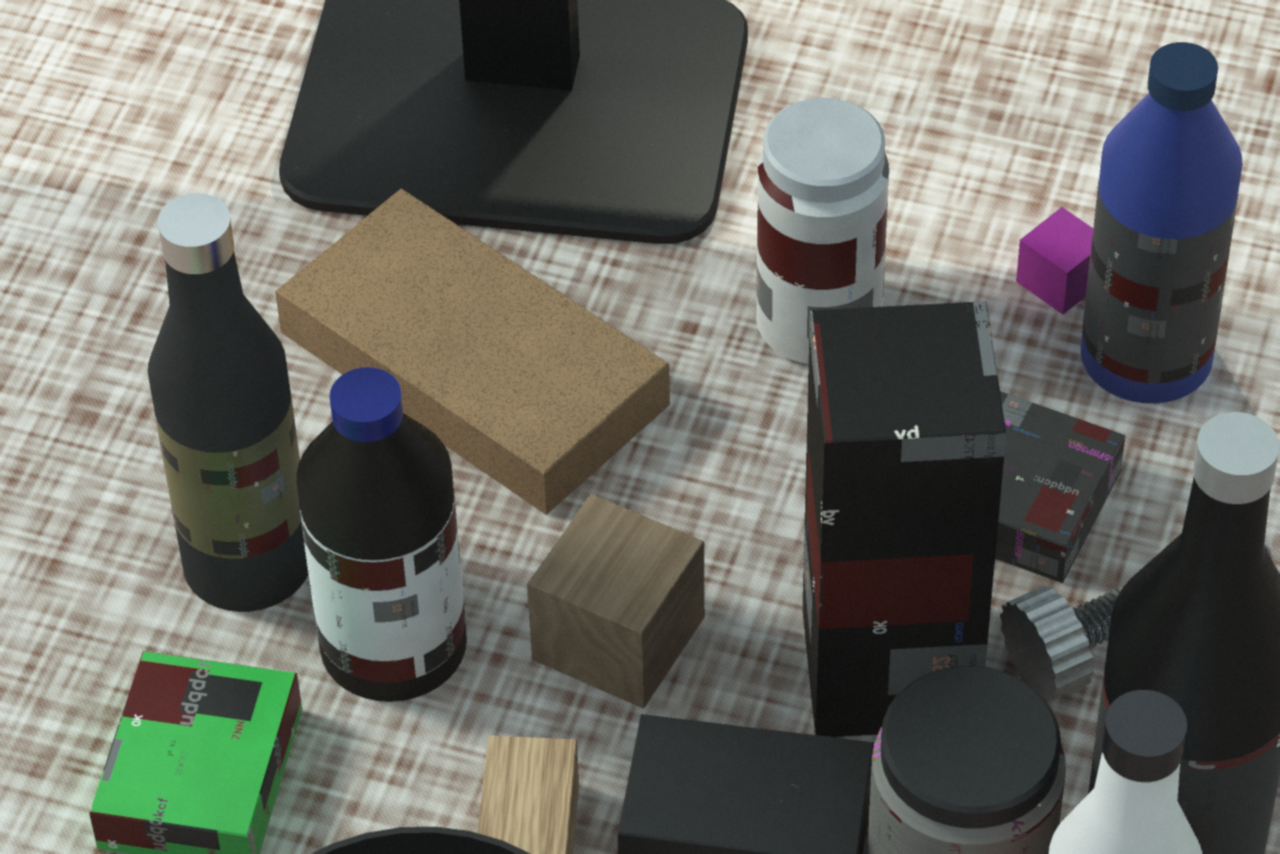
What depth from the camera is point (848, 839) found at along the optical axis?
1616 millimetres

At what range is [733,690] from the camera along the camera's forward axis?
171.7 centimetres

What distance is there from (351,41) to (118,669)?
1.302 ft

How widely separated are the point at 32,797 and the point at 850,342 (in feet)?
1.38

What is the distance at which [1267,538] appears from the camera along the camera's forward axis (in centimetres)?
176.6

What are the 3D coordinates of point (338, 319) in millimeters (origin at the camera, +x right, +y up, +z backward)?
(-143, 51, -1819)

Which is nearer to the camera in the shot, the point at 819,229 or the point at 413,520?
the point at 413,520

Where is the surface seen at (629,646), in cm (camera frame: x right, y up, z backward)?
(-0.5, -9.6, -168.0)

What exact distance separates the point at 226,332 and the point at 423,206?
0.848ft

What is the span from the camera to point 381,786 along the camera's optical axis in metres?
1.69

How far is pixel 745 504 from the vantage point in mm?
1784

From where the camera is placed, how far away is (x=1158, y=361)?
1794mm

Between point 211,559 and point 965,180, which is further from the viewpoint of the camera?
point 965,180

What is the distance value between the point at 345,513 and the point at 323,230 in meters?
0.31

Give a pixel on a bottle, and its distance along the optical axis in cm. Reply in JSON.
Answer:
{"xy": [1212, 639], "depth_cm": 146.6}

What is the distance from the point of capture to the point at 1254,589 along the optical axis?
146.0 cm

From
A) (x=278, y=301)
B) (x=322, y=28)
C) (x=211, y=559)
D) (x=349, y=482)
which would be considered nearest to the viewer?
(x=349, y=482)

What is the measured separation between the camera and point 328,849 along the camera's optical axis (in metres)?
1.58
